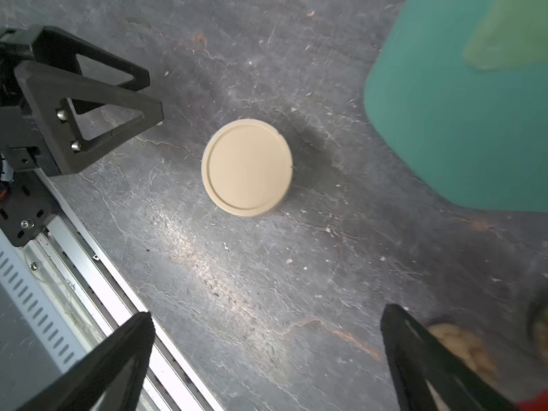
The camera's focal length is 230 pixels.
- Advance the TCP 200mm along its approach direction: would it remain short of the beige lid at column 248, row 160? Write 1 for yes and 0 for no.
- 0
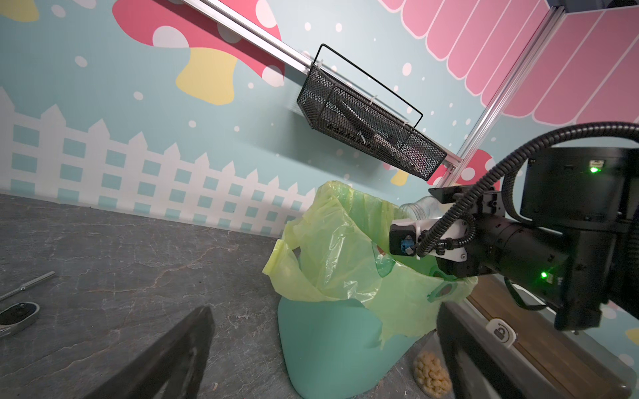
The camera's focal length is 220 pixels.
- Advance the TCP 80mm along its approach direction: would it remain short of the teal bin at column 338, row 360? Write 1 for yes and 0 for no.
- 1
